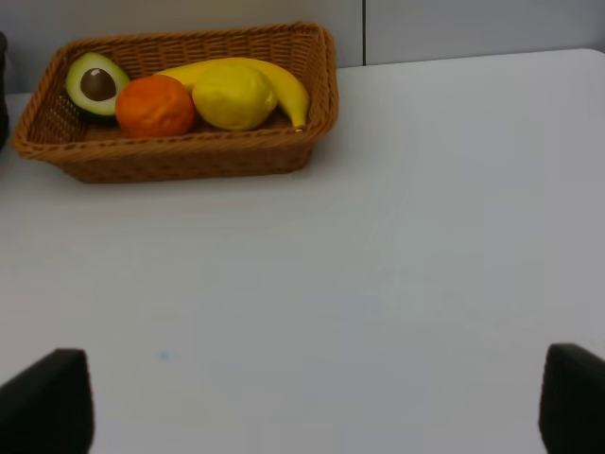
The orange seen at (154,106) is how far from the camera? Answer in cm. approx. 53.8 centimeters
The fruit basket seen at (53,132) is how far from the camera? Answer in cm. approx. 56.3 centimeters
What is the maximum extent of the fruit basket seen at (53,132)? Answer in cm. approx. 29.6 centimeters
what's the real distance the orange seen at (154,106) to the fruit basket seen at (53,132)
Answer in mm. approx. 110 millimeters
